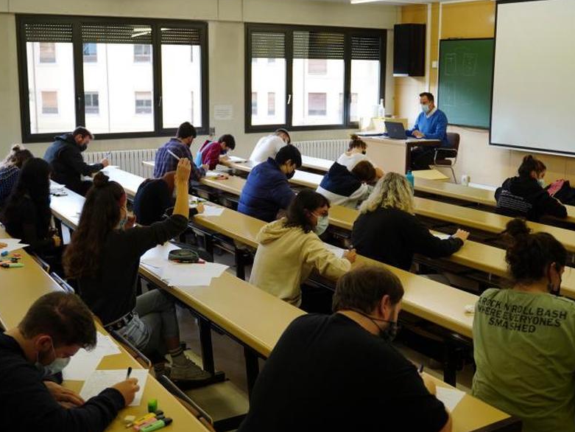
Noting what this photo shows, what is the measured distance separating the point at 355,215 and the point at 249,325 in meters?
2.87

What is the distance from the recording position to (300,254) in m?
4.05

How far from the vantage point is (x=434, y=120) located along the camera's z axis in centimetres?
1099

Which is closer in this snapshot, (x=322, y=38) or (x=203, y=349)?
(x=203, y=349)

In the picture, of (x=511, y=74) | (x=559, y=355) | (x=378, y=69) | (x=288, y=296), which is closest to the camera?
(x=559, y=355)

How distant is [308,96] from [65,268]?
361 inches

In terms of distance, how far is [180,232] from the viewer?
4.10 m

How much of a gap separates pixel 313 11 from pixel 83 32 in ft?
12.8

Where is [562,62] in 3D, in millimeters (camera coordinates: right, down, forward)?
(3798, -2122, 9799)

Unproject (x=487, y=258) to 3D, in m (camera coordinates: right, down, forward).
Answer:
(1.30, 0.28, 4.62)

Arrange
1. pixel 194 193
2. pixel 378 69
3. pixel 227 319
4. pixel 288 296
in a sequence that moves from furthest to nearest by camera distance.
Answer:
pixel 378 69 → pixel 194 193 → pixel 288 296 → pixel 227 319

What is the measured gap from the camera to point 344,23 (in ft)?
40.4

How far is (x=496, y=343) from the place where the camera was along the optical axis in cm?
268

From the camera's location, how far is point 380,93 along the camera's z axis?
1293 cm

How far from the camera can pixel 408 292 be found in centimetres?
385

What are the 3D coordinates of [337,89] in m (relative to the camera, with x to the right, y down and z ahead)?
(0.90, -2.26, 12.70)

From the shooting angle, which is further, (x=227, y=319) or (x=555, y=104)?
(x=555, y=104)

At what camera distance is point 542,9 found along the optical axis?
392 inches

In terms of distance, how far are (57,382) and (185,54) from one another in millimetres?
8948

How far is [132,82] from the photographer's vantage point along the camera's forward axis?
35.2ft

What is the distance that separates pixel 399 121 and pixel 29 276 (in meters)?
8.61

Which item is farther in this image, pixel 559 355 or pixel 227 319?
pixel 227 319

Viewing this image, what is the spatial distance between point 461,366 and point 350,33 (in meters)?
9.50
